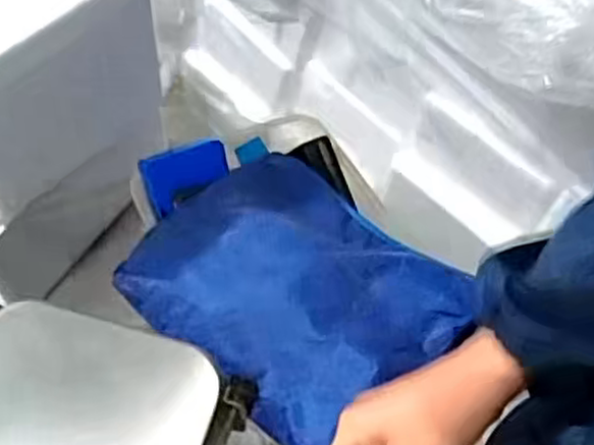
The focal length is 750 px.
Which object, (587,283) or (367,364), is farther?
(367,364)

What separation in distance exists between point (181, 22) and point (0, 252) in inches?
57.78

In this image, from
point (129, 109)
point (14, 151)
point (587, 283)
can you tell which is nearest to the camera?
point (587, 283)

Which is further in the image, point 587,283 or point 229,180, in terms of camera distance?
point 229,180

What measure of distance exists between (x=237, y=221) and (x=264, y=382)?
0.400 ft

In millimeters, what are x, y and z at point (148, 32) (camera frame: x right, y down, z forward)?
(-109, -139, 552)

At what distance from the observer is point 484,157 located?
1.083 meters

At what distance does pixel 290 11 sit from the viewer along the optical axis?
1.197 metres

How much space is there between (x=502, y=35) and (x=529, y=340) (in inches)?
18.67

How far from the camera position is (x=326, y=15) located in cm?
115.4

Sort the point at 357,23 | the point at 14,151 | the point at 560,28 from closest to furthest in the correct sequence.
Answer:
the point at 14,151 → the point at 560,28 → the point at 357,23

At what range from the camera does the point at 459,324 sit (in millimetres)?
516

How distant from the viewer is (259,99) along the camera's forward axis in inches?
54.94

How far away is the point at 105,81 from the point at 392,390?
314mm

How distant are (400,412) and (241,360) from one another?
125 mm

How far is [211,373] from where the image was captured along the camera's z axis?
46.0 cm

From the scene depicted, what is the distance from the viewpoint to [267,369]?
1.604ft

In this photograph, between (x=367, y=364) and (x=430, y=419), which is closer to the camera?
(x=430, y=419)

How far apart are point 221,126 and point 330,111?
10.79 inches

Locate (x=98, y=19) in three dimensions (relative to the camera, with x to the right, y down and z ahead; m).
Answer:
(-0.135, -0.138, 0.514)

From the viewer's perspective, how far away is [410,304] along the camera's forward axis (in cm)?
52.1

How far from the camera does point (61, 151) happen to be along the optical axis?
1.897 feet

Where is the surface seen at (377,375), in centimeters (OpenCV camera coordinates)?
(5.3, 10.0, 48.9)
